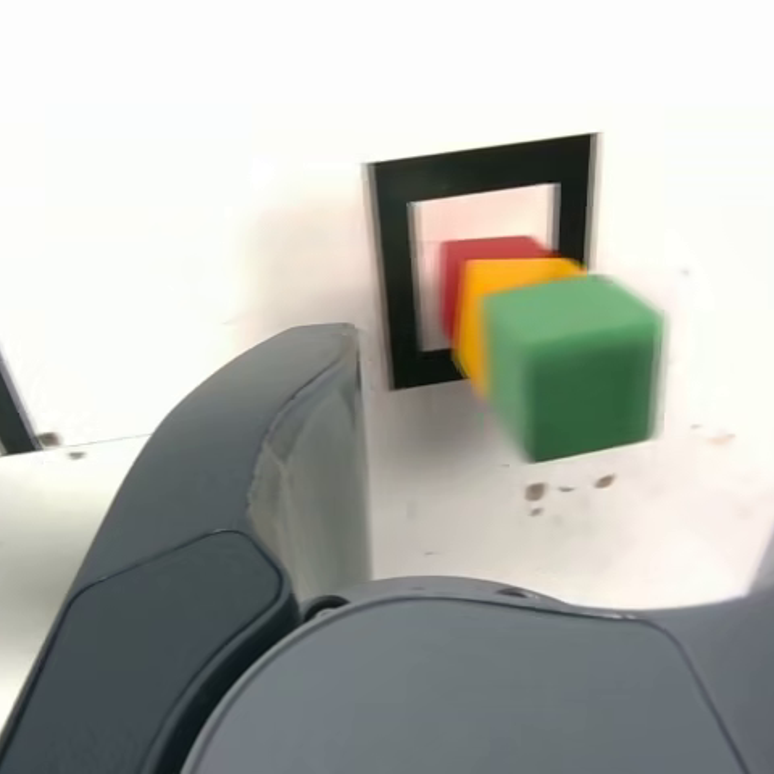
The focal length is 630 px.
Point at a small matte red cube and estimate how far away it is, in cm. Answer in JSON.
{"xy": [495, 249], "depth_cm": 26.3}
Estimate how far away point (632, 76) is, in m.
0.25
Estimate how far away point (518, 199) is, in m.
0.27
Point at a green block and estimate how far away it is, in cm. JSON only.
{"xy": [574, 345], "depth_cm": 17.9}
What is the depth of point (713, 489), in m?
0.36
